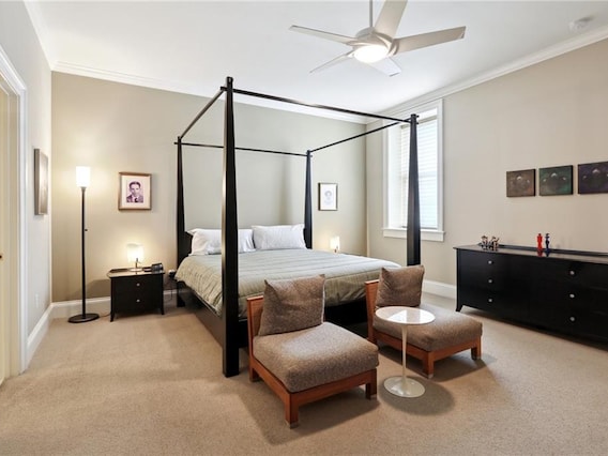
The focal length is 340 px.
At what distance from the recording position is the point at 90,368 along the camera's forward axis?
8.85 feet

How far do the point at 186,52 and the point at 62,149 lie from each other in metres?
1.88

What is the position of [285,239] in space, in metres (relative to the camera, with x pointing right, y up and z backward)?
(-0.28, -0.16, -4.94)

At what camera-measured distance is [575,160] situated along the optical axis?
364cm

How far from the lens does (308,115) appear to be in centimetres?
579

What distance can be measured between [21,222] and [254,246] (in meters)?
2.70

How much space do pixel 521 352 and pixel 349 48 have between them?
348 centimetres

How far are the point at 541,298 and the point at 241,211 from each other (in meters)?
3.88

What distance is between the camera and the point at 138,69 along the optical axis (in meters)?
4.12

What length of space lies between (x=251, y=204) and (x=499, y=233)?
3.45 meters

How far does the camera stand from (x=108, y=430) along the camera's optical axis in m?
1.92

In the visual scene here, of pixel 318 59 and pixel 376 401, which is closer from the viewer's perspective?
pixel 376 401

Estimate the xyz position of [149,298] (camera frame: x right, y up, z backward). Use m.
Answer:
(-1.88, -0.85, -4.09)

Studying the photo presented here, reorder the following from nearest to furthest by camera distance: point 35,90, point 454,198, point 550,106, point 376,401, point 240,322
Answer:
1. point 376,401
2. point 240,322
3. point 35,90
4. point 550,106
5. point 454,198

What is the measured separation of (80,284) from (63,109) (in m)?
2.10

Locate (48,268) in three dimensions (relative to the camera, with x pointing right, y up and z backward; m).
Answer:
(-2.88, -0.45, -3.78)

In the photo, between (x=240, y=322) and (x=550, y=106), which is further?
(x=550, y=106)

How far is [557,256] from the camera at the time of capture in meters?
3.43

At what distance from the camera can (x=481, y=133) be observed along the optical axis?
452 centimetres

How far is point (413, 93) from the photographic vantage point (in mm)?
5149

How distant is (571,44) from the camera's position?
3593mm

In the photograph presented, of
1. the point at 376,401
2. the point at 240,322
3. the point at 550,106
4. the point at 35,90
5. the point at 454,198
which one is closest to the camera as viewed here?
the point at 376,401

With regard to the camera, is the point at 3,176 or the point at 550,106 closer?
the point at 3,176
